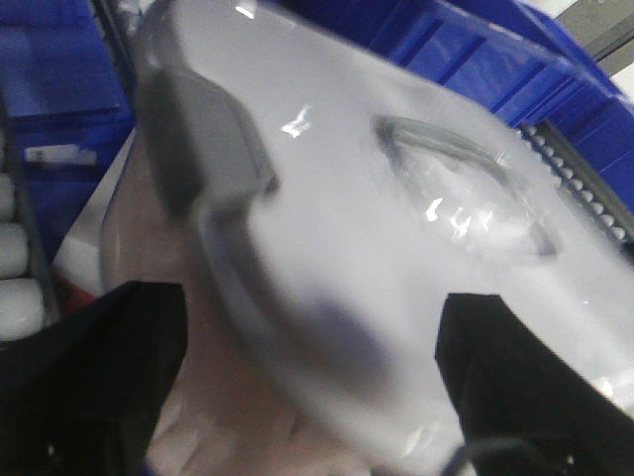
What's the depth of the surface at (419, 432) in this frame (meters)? About 0.136 meters
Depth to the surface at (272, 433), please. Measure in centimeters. About 14.8 centimeters
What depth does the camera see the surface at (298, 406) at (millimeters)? About 134 millimeters
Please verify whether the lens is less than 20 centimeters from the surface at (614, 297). No
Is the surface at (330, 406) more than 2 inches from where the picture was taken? Yes
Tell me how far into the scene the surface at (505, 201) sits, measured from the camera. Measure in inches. About 9.9 inches
